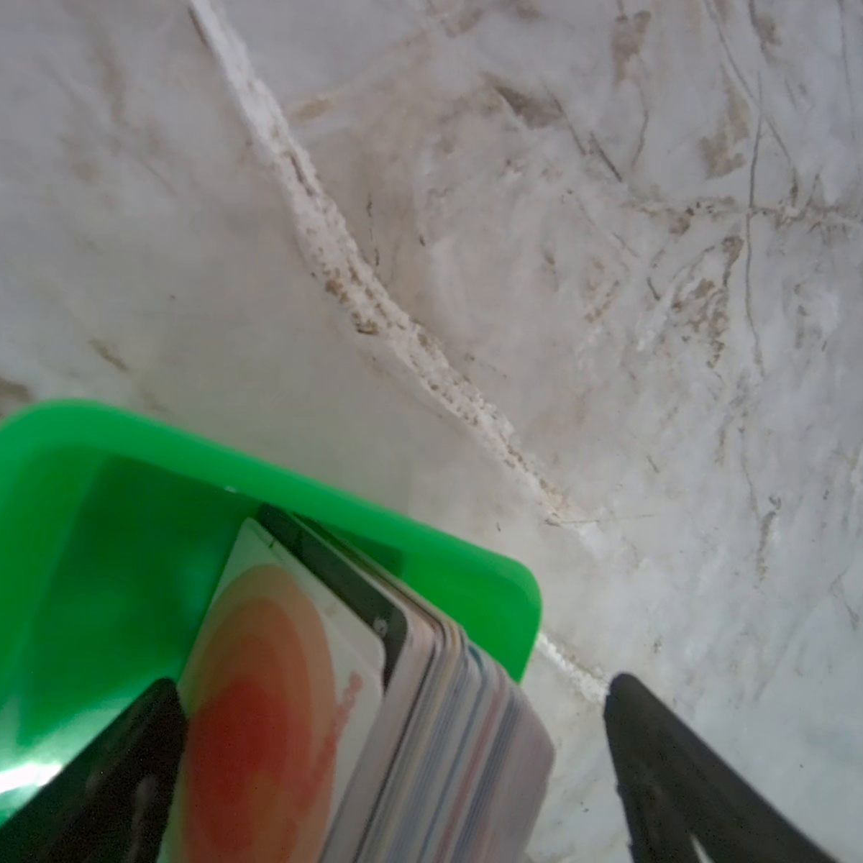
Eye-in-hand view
- Quick one: lateral offset from the jaws to the small bright-green plastic tray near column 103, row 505?
- 0.058 meters to the left.
- Along the approach axis only, how far from the fingertips to the small bright-green plastic tray?
- Roughly 0.020 meters.
- For the tool to point directly at the small bright-green plastic tray, does it move up or down in the camera picture?
- Up.
